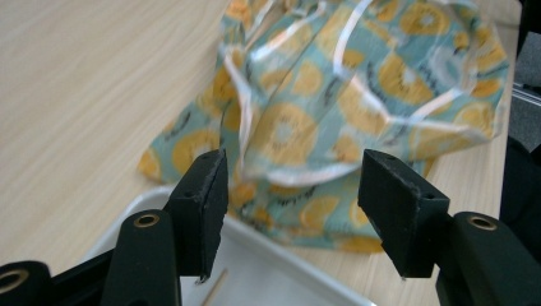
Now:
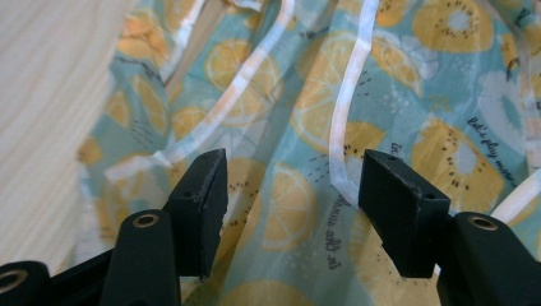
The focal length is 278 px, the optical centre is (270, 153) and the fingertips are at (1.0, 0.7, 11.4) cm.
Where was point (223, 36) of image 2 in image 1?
[280, 25]
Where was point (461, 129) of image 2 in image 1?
[414, 70]
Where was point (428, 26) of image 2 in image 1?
[408, 22]
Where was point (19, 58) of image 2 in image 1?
[159, 27]
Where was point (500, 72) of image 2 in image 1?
[449, 48]
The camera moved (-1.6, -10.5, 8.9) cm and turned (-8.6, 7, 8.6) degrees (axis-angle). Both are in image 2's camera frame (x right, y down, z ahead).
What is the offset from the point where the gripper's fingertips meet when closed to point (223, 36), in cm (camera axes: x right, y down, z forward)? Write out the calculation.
Match in image 1: (280, 25)
Lens distortion: small
Corrected for the turn = (280, 25) rotated by (8.6, -7, -8.6) degrees = (221, -28)
Disparity in y = -28 - 36 = -64 px
Pixels from centre = -28 - 153 = -181 px
Depth = (focal length × move down - pixels from centre × move ahead) / disparity = (278 × (-10.5) - (-181) × 8.9) / (-64) = (-2919 - (-1610.9)) / (-64) = -1308.1 / (-64) = 20.4 cm
Right of the camera = (x - centre x) × depth / focal length = (223 - 270) × 20.4 / 278 = -3.4 cm
Down from the camera = (y - centre y) × depth / focal length = (36 - 153) × 20.4 / 278 = -8.6 cm
Offset = (right, down, depth) - fingertips = (-3.4, -8.6, 20.4) - (1.0, 0.7, 11.4) = (-4.4, -9.3, 9.0) cm
Is that point where the fingertips would close? no
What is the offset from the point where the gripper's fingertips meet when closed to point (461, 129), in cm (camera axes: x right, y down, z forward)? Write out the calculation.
Match in image 1: (414, 70)
Lens distortion: small
Corrected for the turn = (414, 70) rotated by (8.6, -7, -8.6) degrees = (364, 9)
Disparity in y = 9 - 129 = -120 px
Pixels from centre = 9 - 153 = -144 px
Depth = (focal length × move down - pixels from centre × move ahead) / disparity = (278 × (-10.5) - (-144) × 8.9) / (-120) = (-2919 - (-1281.6)) / (-120) = -1637.4 / (-120) = 13.6 cm
Right of the camera = (x - centre x) × depth / focal length = (461 - 270) × 13.6 / 278 = 9.3 cm
Down from the camera = (y - centre y) × depth / focal length = (129 - 153) × 13.6 / 278 = -1.2 cm
Offset = (right, down, depth) - fingertips = (9.3, -1.2, 13.6) - (1.0, 0.7, 11.4) = (8.3, -1.9, 2.2) cm
Is that point where the fingertips would close? no
